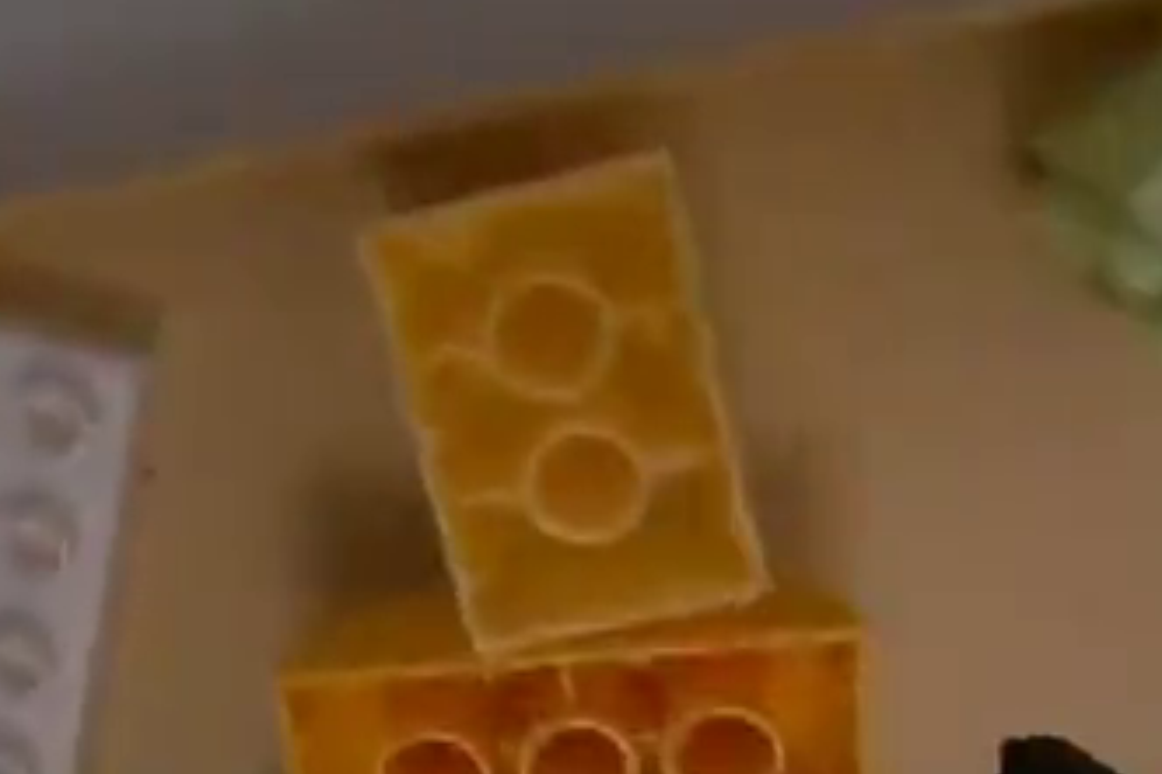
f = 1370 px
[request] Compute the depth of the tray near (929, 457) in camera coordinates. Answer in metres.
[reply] ~0.166 metres
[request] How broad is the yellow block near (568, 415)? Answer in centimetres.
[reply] ~3.1 centimetres
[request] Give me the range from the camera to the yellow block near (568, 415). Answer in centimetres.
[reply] ~14.1 centimetres
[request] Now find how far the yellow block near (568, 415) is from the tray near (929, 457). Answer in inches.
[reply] ~2.0 inches
